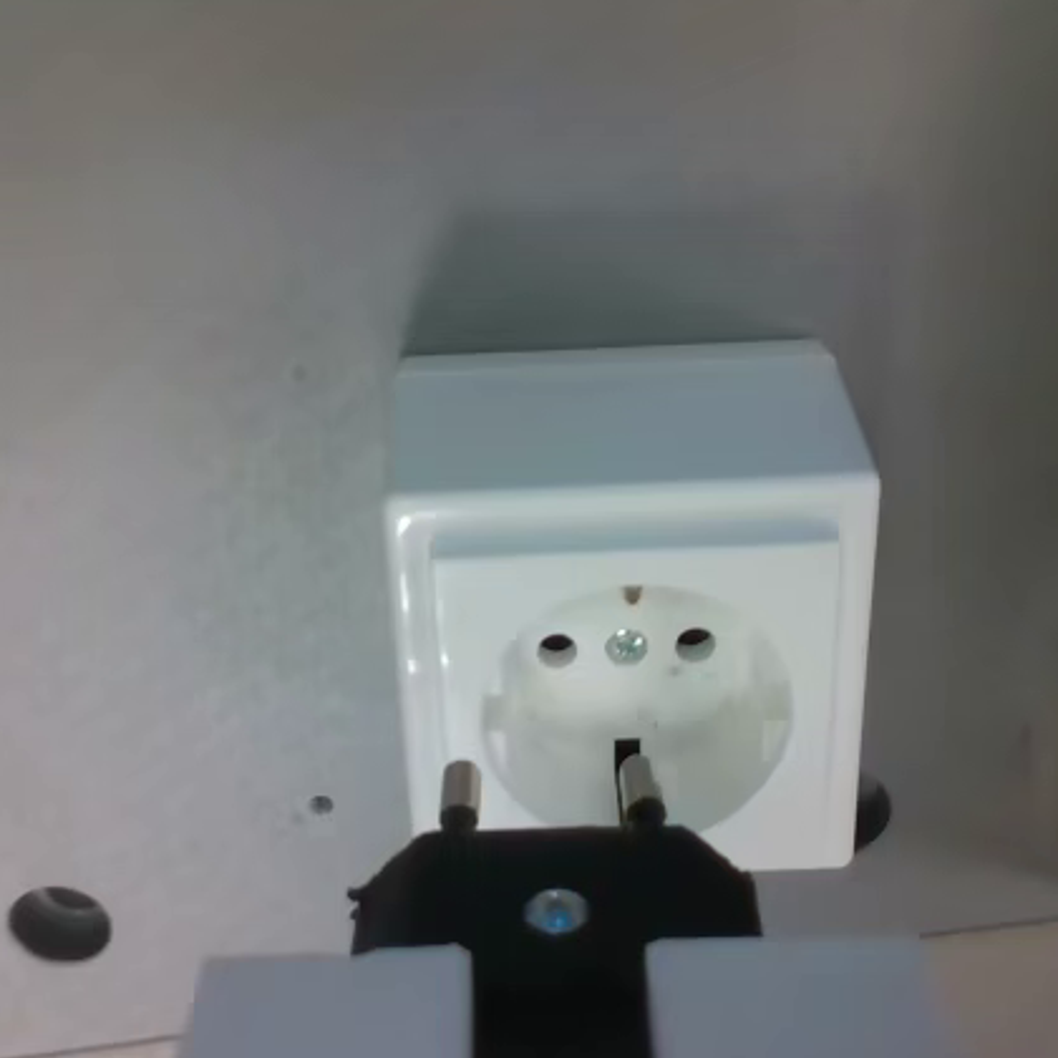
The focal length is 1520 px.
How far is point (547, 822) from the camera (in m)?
0.203
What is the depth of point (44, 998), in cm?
28.8
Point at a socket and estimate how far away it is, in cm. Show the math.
Location: (631, 532)
Edge pixels: (394, 605), (867, 605)
Apparent span = 867 − 394 = 473 px
Actual span ≈ 5.9 cm
Distance from the camera = focal length × actual span ÷ apparent span = 1520 × 5.9 ÷ 473 = 19.0 cm
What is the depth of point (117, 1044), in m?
0.295
